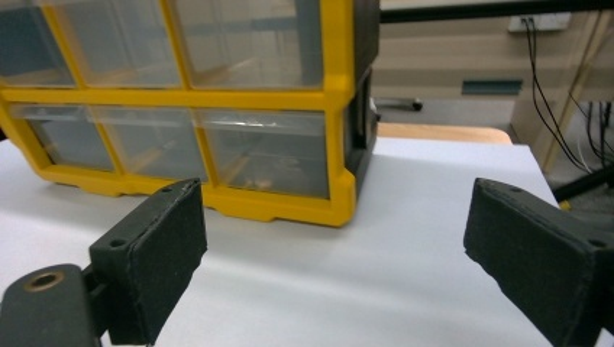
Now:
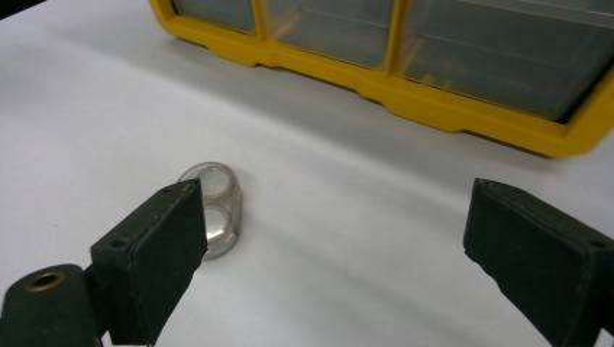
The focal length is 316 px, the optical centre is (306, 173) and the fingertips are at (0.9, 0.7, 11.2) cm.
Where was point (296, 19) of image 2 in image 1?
[156, 155]
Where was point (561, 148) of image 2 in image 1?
[334, 217]
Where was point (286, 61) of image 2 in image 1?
[140, 188]
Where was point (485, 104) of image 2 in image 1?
[284, 195]
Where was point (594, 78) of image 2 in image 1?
[326, 164]
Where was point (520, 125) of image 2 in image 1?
[305, 206]
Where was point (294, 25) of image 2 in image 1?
[154, 159]
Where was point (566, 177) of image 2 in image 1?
[347, 239]
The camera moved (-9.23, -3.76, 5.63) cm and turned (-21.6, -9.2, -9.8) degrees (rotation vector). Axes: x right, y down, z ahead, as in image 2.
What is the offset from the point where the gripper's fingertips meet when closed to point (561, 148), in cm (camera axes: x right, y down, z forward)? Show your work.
Same point in image 1: (334, 217)
Lens distortion: small
Without the rotation = (334, 217) rotated by (21.6, 9.2, 9.8) degrees = (390, 105)
Parallax in x = 390 − 561 = -171 px
Pixels from centre = 390 − 306 = 84 px
Depth = (focal length × move right − pixels from centre × move ahead) / parallax = (316 × (-9.23) − 84 × 5.63) / (-171) = (-2916.68 − 472.92) / (-171) = -3389.6 / (-171) = 19.8 cm
Right of the camera ≈ 16.2 cm
Down from the camera ≈ -1.6 cm
Offset = (right, down, depth) − fingertips = (16.2, -1.6, 19.8) − (0.9, 0.7, 11.2) = (15.3, -2.3, 8.6) cm
Would the fingertips close on that exact spot? no
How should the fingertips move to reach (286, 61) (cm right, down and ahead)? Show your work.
Same point in image 1: (140, 188)
Lens distortion: small
Without the rotation = (140, 188) rotated by (21.6, 9.2, 9.8) degrees = (202, 43)
Parallax in x = 202 − 286 = -84 px
Pixels from centre = 202 − 306 = -104 px
Depth = (focal length × move right − pixels from centre × move ahead) / parallax = (316 × (-9.23) − (-104) × 5.63) / (-84) = (-2916.68 − (-585.52)) / (-84) = -2331.16 / (-84) = 27.8 cm
Right of the camera = (x − centre x) × depth / focal length = (286 − 306) × 27.8 / 316 = -1.8 cm
Down from the camera = (y − centre y) × depth / focal length = (61 − 173) × 27.8 / 316 = -9.9 cm
Offset = (right, down, depth) − fingertips = (-1.8, -9.9, 27.8) − (0.9, 0.7, 11.2) = (-2.7, -10.6, 16.6) cm
Would the fingertips close on that exact spot? no
